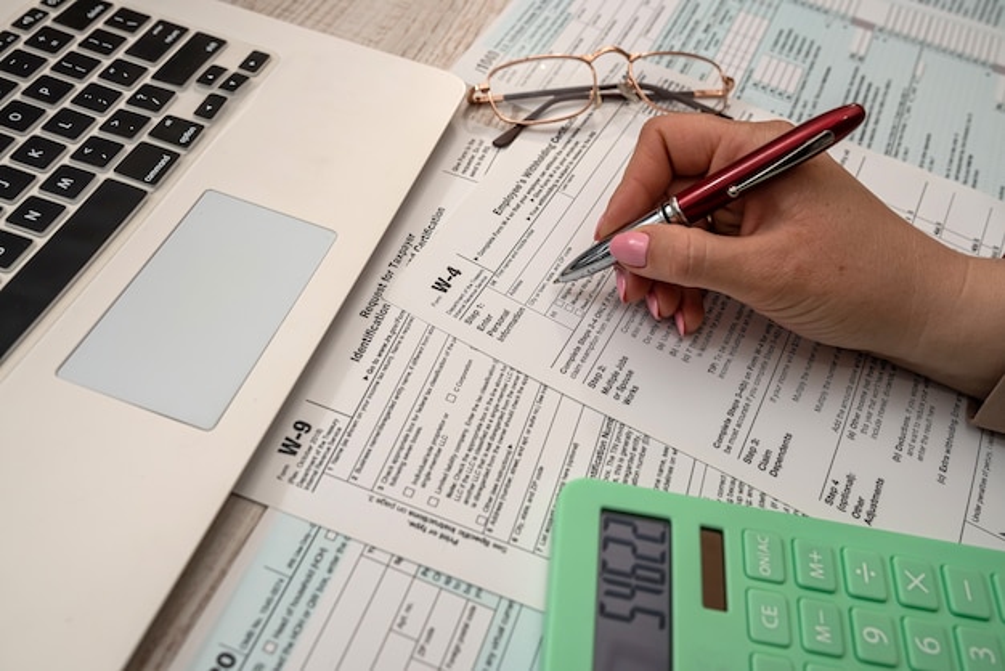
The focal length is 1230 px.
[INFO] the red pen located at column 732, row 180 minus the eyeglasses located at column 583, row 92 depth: -3.7 inches.
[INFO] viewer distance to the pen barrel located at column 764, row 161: 17.8 inches.
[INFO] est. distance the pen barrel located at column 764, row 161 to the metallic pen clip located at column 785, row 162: 0.3 inches.
